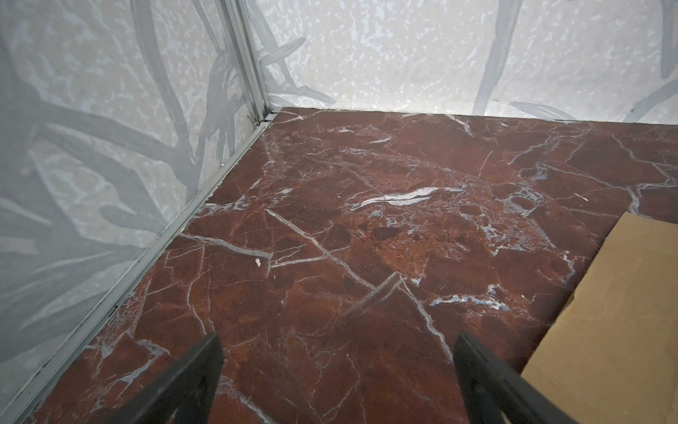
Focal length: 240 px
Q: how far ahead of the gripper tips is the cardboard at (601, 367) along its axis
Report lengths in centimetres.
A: Estimated 2.9 cm.
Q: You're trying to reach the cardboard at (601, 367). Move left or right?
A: From what I can see, right.
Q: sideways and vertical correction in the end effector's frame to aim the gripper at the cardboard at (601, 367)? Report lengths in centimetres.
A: It's 16.6 cm right and 6.0 cm down.
